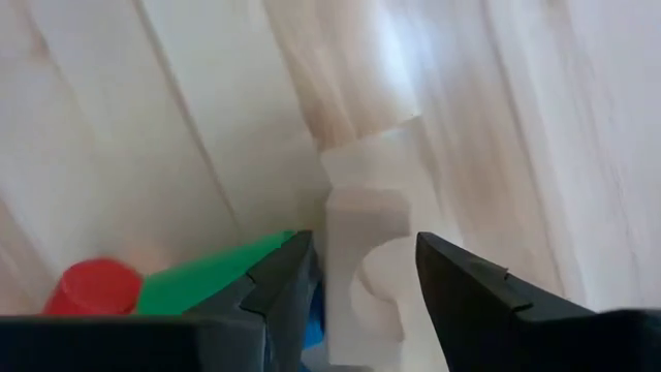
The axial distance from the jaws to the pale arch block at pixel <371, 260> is 0.8 cm.
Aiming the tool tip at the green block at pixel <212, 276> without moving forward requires 5.7 cm left and 1.9 cm down.
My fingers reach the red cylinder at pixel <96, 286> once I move 10.7 cm left, 2.8 cm down and 1.5 cm forward.
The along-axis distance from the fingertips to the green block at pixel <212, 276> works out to 1.0 cm.
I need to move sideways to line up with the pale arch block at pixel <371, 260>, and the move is 0.2 cm right.
